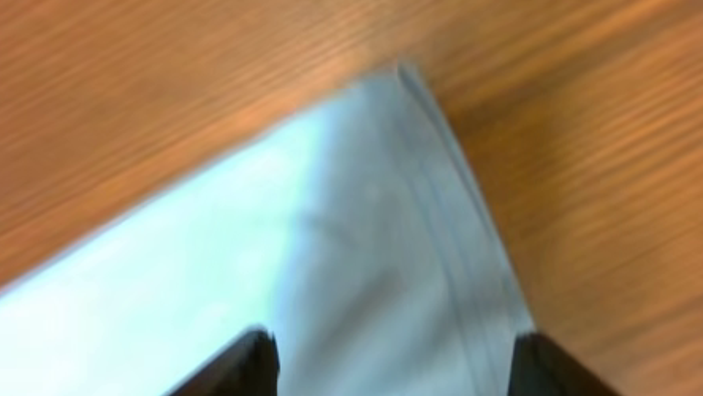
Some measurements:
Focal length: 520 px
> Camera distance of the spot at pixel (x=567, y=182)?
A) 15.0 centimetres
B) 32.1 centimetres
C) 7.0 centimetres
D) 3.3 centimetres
A
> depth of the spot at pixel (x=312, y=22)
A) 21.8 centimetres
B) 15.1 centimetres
B
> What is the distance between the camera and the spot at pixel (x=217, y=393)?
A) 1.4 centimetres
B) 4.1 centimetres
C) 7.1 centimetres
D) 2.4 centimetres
C
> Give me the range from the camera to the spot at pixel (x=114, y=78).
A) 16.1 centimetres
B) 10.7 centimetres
A
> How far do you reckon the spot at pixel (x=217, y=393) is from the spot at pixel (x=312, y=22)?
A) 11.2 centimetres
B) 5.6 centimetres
A
